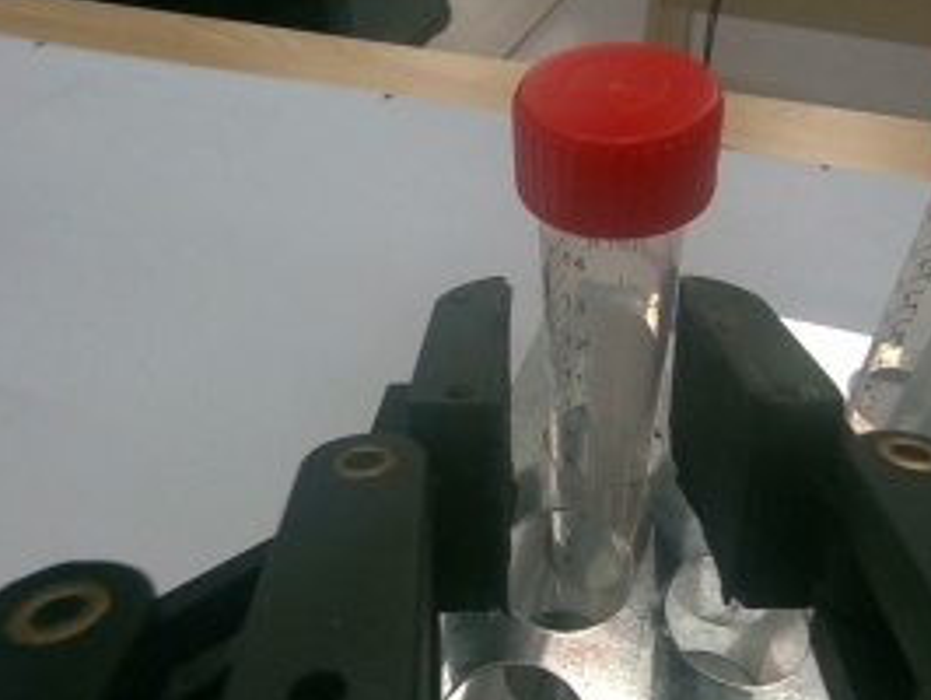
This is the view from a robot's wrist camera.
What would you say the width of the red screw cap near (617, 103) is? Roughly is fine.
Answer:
0.02 m
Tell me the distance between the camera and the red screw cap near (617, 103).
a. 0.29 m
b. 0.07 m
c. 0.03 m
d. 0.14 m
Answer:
b
